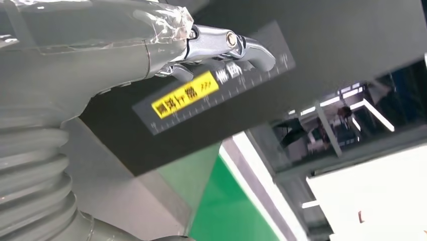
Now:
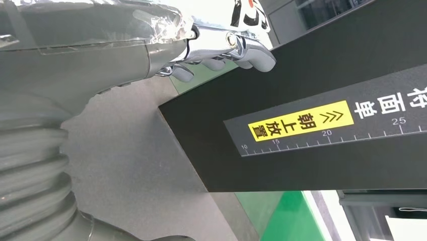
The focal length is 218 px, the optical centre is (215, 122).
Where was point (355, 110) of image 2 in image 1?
[217, 78]
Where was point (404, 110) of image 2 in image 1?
[241, 73]
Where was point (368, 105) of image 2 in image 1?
[223, 73]
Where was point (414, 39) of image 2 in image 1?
[232, 27]
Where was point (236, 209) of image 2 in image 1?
[165, 188]
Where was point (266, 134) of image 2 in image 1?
[166, 110]
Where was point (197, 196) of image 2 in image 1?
[124, 181]
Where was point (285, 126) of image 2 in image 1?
[178, 100]
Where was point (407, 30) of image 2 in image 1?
[227, 22]
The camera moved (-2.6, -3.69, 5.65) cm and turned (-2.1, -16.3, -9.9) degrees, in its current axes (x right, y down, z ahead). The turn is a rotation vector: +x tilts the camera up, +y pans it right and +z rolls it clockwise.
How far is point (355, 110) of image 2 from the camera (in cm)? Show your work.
In image 1: (217, 78)
Lens distortion: small
With the camera's turn undone = (217, 78) rotated by (2.1, 16.3, 9.9) degrees = (290, 74)
Parallax in x = 290 - 355 = -65 px
Pixels from centre = 290 - 215 = 75 px
Depth = (focal length × move right - pixels from centre × move ahead) / parallax = (218 × (-2.6) - 75 × 5.65) / (-65) = (-566.8 - 423.75) / (-65) = -990.55 / (-65) = 15.2 cm
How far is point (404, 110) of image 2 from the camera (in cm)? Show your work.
In image 1: (241, 73)
Lens distortion: small
With the camera's turn undone = (241, 73) rotated by (2.1, 16.3, 9.9) degrees = (318, 71)
Parallax in x = 318 - 404 = -86 px
Pixels from centre = 318 - 215 = 103 px
Depth = (focal length × move right - pixels from centre × move ahead) / parallax = (218 × (-2.6) - 103 × 5.65) / (-86) = (-566.8 - 581.95) / (-86) = -1148.75 / (-86) = 13.4 cm
